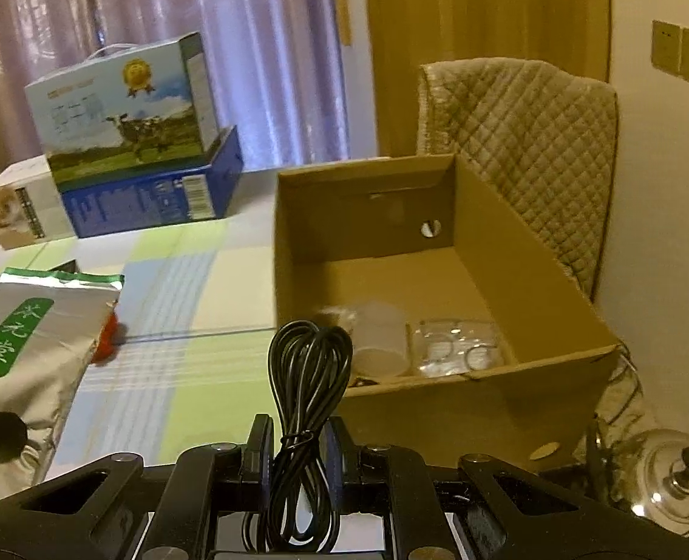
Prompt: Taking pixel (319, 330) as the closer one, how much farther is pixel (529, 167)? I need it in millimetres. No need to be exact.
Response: 658 mm.

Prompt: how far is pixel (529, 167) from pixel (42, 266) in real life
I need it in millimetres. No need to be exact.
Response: 901 mm.

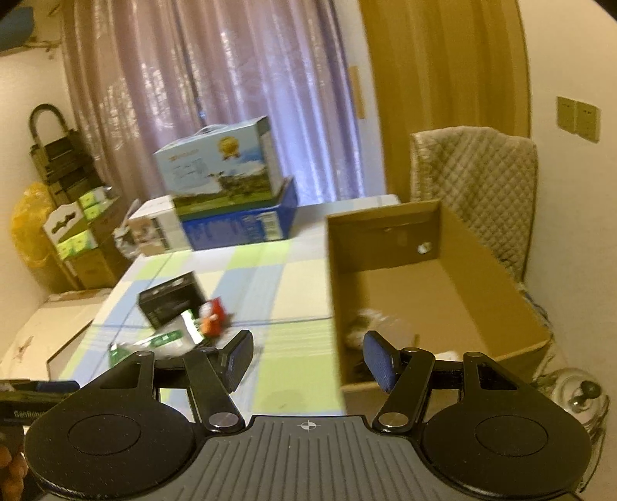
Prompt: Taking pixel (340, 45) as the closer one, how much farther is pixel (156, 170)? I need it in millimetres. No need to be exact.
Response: 463 mm.

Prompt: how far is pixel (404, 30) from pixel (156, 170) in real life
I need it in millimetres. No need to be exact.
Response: 1674 mm.

